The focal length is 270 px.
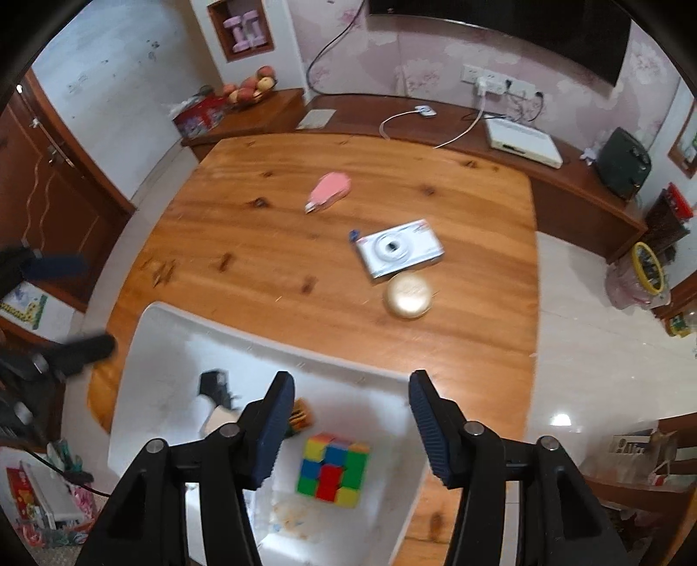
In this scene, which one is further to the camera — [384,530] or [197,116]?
[197,116]

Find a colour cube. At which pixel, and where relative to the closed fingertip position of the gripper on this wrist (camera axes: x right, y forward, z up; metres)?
[333, 470], offset (-0.016, 0.059, -0.095)

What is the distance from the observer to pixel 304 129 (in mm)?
901

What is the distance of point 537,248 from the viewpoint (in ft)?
0.990

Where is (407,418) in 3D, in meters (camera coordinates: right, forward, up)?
(0.053, 0.245, -0.109)

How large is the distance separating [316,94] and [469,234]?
4.106 ft

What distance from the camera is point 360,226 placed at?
1.101ft

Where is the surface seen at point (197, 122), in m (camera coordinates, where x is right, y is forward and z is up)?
(-0.633, 0.766, 0.755)

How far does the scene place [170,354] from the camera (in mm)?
273

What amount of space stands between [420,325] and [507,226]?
19.8 centimetres

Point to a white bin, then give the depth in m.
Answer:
[262,345], 0.210 m

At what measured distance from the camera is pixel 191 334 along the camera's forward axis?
0.964 ft

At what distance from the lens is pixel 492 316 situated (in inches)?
10.86

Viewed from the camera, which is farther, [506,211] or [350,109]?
[350,109]

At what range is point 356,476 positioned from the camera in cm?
18.5

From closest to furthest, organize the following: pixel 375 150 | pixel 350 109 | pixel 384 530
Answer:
pixel 384 530 < pixel 375 150 < pixel 350 109

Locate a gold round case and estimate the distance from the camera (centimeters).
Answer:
(407, 296), 27.7 centimeters

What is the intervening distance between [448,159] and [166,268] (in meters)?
0.489

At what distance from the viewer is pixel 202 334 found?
0.288 metres

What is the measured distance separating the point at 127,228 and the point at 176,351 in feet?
6.242
